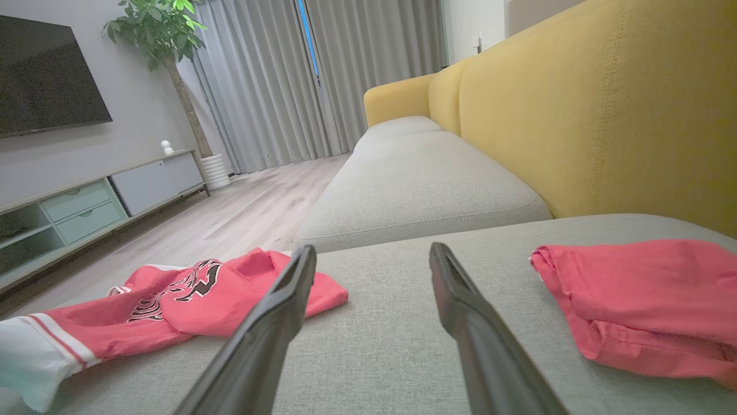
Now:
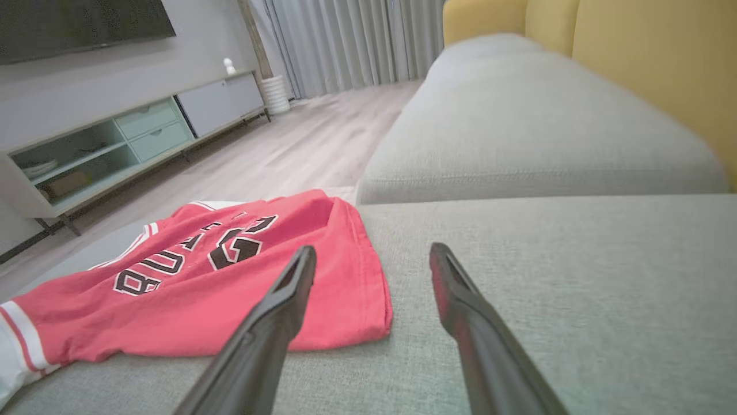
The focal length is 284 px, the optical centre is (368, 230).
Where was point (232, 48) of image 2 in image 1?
[171, 130]
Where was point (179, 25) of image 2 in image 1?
[114, 112]
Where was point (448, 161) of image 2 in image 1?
[360, 219]
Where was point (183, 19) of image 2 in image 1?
[120, 107]
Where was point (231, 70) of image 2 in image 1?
[169, 151]
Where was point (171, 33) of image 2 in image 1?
[107, 119]
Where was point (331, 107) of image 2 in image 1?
[271, 180]
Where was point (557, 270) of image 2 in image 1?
[408, 277]
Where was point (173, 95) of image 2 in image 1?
[106, 177]
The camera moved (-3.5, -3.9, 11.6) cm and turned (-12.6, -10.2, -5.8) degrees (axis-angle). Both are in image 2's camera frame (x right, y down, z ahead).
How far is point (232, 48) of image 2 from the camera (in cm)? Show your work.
Same point in image 1: (171, 130)
Lens distortion: small
With the camera's turn undone = (171, 130) rotated by (12.6, 10.2, 5.8) degrees = (235, 50)
Parallax in x = 235 - 232 = 3 px, too small to triangulate
Depth by eye ≈ 277.5 cm
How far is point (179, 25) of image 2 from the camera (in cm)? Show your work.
Same point in image 1: (114, 112)
Lens distortion: too large to triangulate
Depth by eye ≈ 226.2 cm
